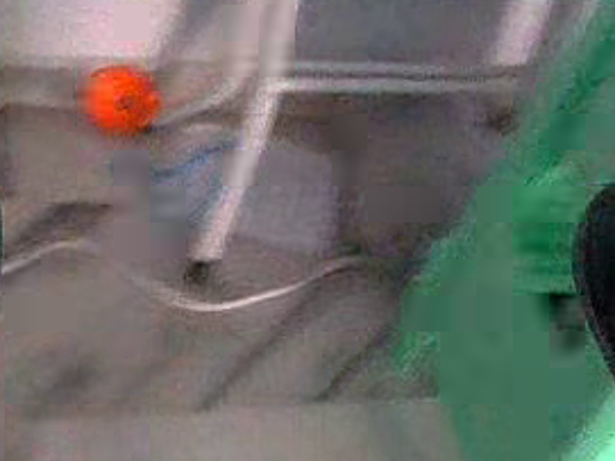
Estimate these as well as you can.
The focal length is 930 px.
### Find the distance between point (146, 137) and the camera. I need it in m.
1.125

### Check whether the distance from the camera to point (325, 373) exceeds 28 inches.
yes

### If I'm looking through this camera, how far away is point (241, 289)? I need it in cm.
99.6

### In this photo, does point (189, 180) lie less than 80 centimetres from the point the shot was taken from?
no

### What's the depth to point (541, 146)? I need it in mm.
747

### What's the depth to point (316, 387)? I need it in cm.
93.5

